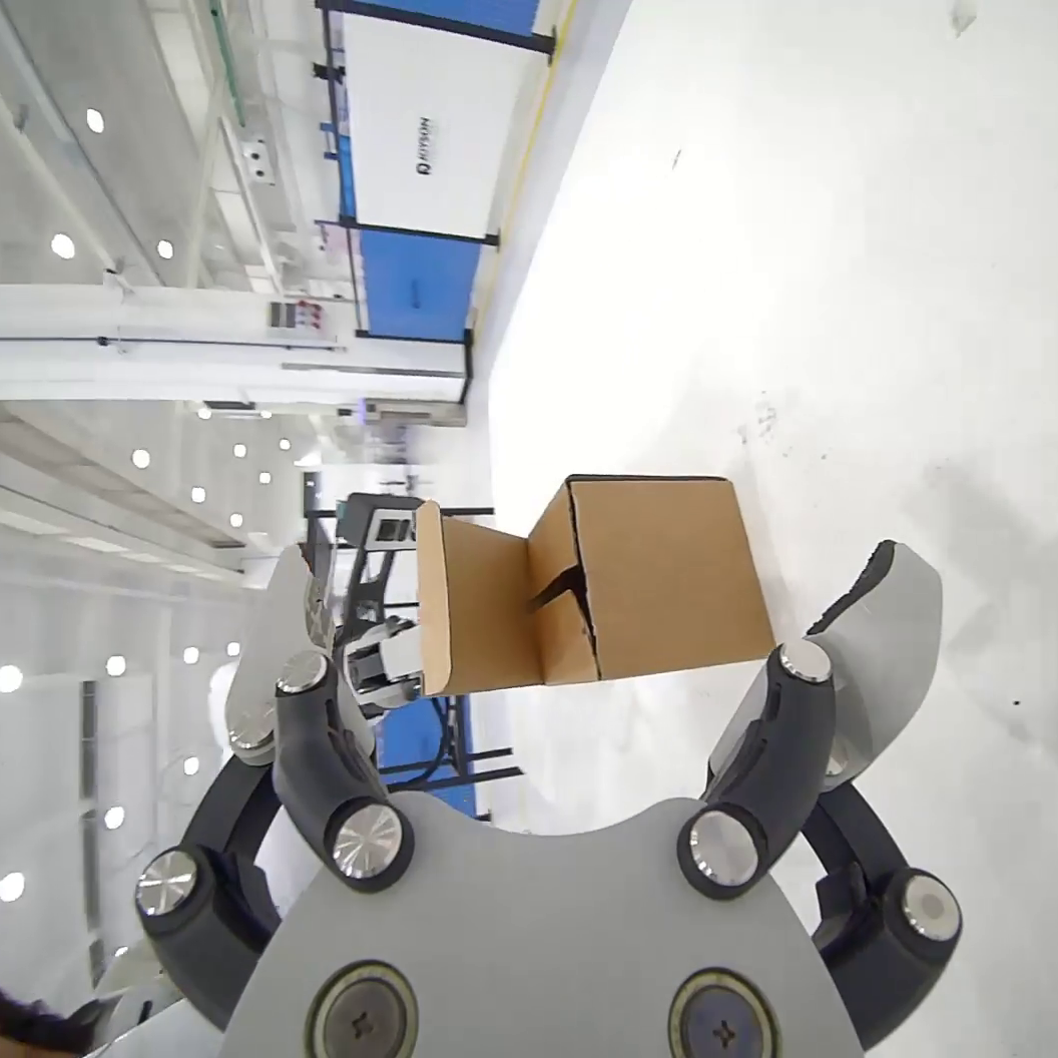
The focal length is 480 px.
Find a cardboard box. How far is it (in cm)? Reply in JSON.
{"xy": [634, 574], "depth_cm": 19.6}
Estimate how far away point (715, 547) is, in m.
0.211
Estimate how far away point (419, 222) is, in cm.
292.7
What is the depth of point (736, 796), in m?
0.063
